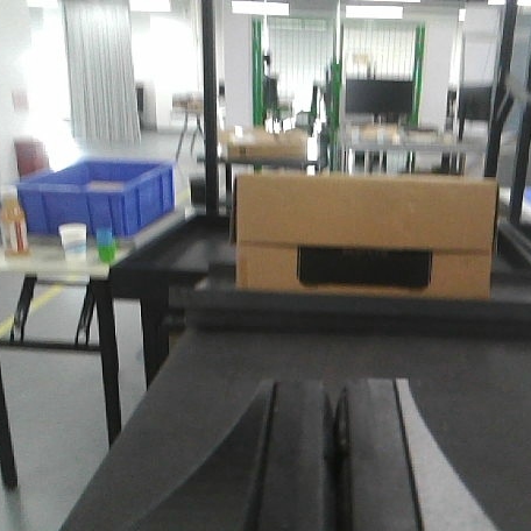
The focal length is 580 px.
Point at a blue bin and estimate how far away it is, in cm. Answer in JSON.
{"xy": [118, 195], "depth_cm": 161.4}
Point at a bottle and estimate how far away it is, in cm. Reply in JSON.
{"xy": [12, 212], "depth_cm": 154.0}
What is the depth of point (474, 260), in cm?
104.4
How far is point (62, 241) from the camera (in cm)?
155.8
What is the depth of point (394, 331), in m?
1.065
